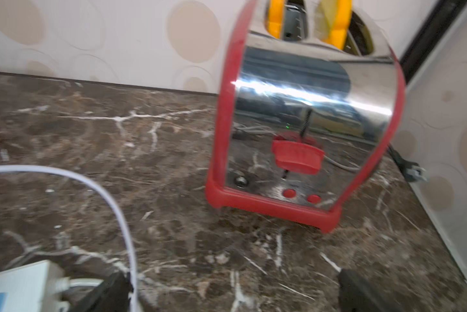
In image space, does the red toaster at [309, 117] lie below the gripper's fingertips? No.
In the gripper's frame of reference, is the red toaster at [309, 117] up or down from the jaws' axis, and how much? Up by 3.4 cm.
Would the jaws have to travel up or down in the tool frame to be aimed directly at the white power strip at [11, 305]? Down.
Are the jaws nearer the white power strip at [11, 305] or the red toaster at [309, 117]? The red toaster.
